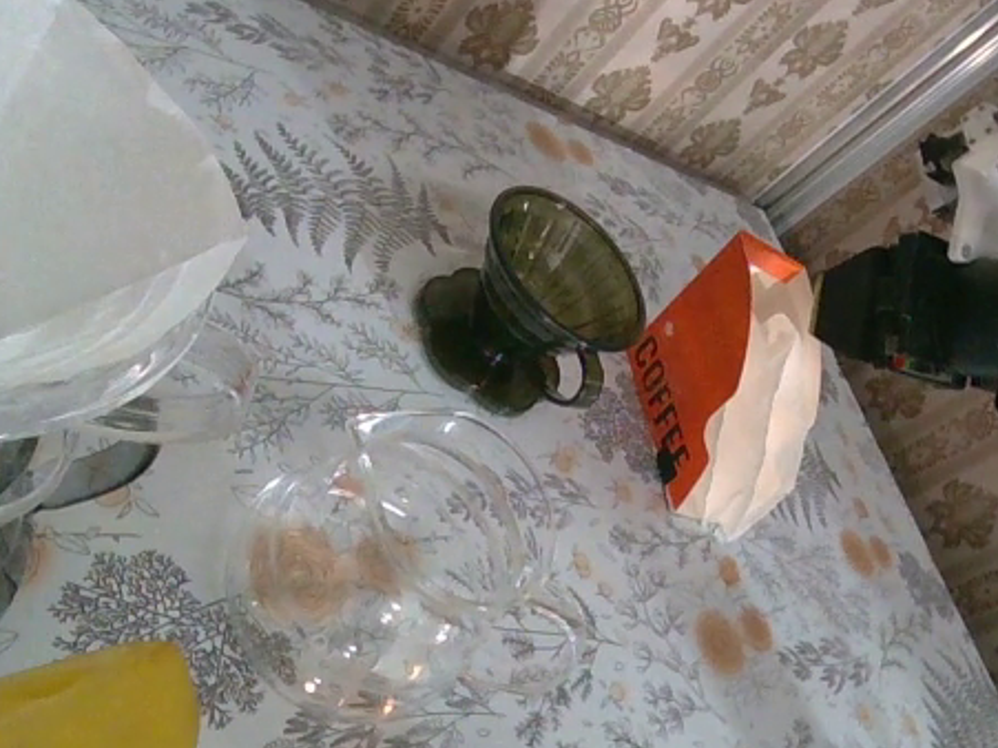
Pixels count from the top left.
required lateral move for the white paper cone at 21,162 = left
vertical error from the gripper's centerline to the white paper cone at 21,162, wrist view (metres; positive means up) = 0.029
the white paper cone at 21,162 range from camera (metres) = 0.187
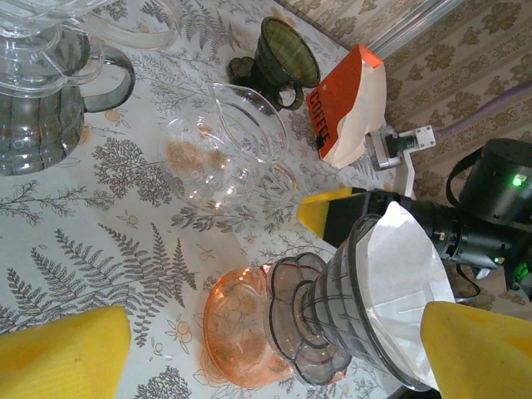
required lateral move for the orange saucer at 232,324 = left
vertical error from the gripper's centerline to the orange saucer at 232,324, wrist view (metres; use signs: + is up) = -0.162
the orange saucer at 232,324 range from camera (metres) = 0.298
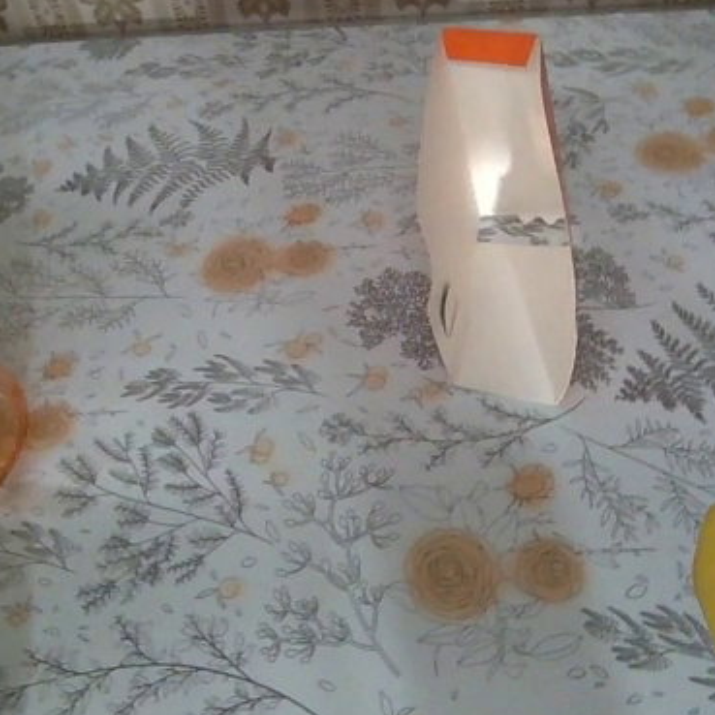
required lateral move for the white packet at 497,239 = right
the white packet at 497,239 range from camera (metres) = 0.322
